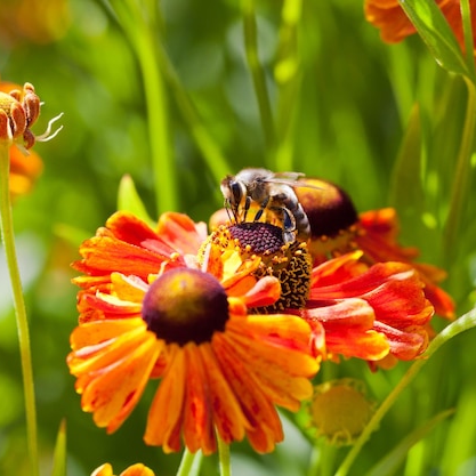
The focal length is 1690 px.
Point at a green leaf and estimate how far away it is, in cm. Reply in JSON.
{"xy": [409, 168], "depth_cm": 32.2}
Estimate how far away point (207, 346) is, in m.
0.252
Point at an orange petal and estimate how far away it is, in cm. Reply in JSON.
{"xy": [249, 396], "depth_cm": 24.9}
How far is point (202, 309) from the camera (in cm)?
25.0
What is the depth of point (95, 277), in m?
0.268
